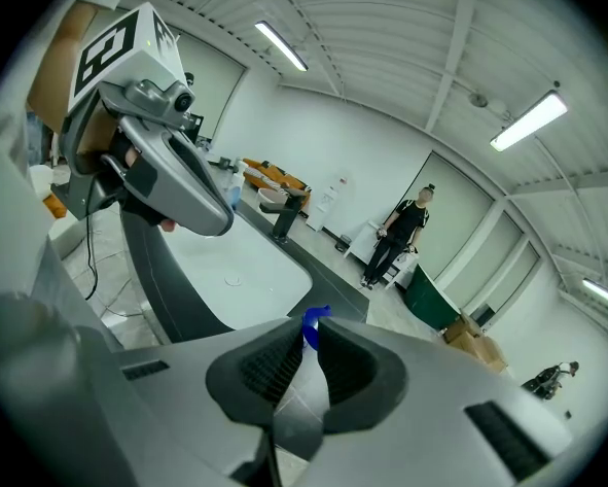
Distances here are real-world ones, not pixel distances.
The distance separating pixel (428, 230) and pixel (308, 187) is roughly 264cm.
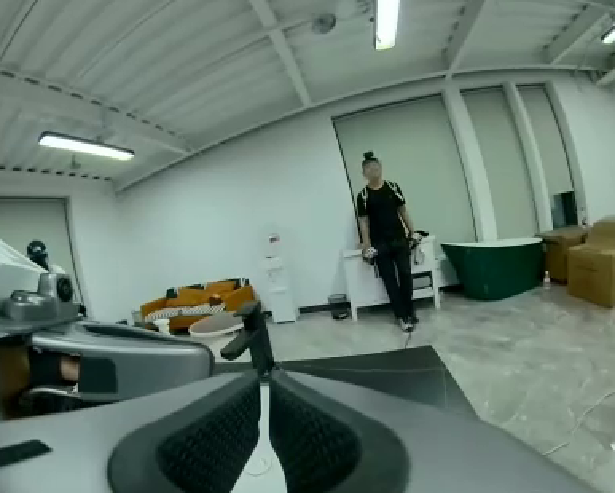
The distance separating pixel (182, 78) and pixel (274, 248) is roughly 226cm.
